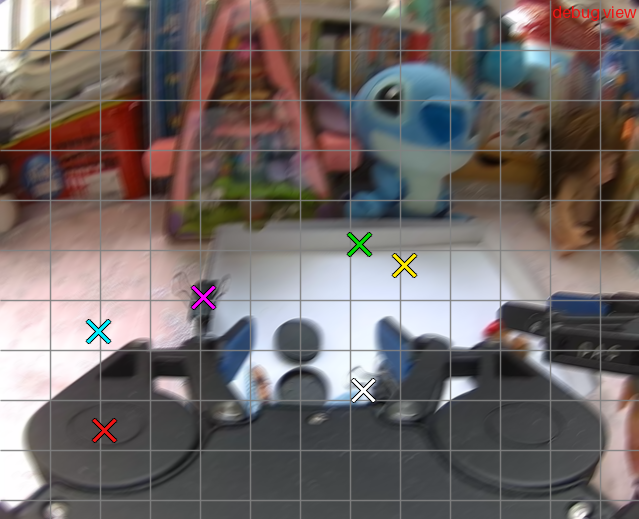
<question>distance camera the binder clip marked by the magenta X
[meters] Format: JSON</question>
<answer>{"answer_m": 0.192}</answer>
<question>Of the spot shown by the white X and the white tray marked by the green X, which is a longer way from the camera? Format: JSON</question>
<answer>{"answer": "white tray marked by the green X"}</answer>
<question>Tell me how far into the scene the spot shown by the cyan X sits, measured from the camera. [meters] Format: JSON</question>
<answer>{"answer_m": 0.191}</answer>
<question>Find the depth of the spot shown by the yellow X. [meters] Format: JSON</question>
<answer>{"answer_m": 0.284}</answer>
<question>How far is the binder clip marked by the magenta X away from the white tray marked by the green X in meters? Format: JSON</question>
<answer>{"answer_m": 0.160}</answer>
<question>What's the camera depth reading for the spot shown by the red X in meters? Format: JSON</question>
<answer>{"answer_m": 0.042}</answer>
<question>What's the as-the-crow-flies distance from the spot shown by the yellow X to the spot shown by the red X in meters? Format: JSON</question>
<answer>{"answer_m": 0.276}</answer>
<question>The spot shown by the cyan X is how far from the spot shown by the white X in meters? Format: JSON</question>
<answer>{"answer_m": 0.213}</answer>
